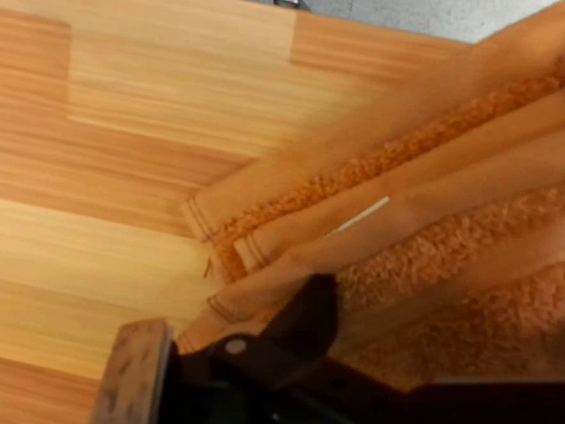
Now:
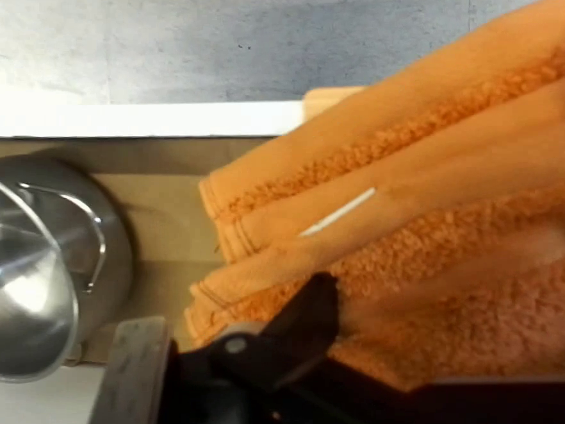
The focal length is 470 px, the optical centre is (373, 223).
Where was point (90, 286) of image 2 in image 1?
out of view
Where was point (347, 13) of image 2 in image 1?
out of view
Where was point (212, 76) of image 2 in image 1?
out of view
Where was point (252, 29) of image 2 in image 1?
out of view
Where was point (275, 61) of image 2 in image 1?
out of view
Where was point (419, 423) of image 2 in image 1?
on the gripper
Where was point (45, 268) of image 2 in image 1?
out of view
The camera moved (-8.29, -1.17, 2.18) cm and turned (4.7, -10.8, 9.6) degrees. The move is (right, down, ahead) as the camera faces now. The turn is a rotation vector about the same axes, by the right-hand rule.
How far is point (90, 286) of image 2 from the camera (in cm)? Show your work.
Same point in image 1: out of view, so can't triangulate
Depth by eye: about 24.7 cm
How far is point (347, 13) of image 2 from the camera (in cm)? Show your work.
Same point in image 1: out of view, so can't triangulate
Depth by eye: about 70.8 cm
